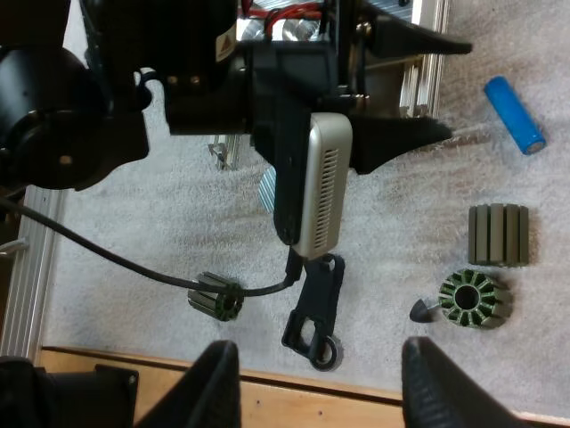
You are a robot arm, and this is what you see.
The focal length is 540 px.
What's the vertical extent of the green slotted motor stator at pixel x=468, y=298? roughly 3.9 cm
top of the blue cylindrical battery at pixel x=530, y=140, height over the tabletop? roughly 1.8 cm
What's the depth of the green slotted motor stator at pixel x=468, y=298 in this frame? roughly 37.7 cm
